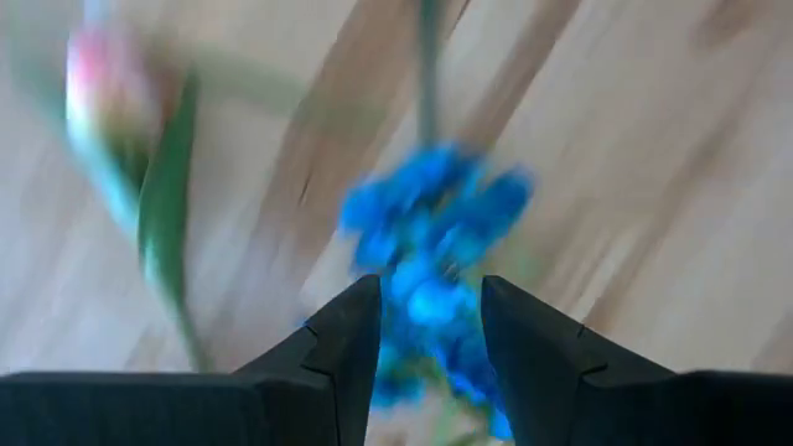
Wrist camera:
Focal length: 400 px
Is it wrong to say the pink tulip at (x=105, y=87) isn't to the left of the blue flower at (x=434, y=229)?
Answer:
yes
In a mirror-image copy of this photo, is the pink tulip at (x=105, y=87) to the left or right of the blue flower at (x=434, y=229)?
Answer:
right
